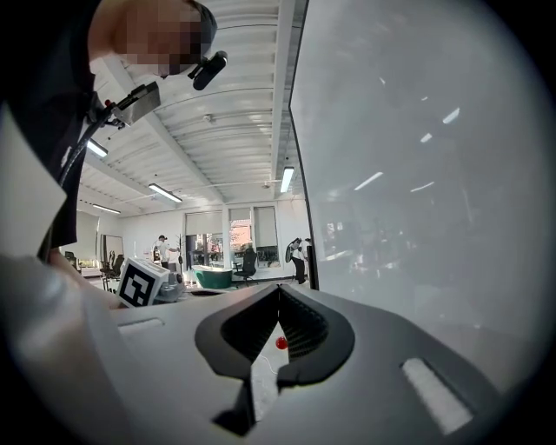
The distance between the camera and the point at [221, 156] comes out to 2.1 m.
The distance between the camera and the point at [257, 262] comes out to 3.6 m.
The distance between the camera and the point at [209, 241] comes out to 3.4 m.
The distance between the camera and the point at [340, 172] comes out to 0.2 m.
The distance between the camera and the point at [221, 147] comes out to 1.9 m.
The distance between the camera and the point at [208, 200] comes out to 3.4 m.
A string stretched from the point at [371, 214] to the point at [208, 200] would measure 3.9 m.
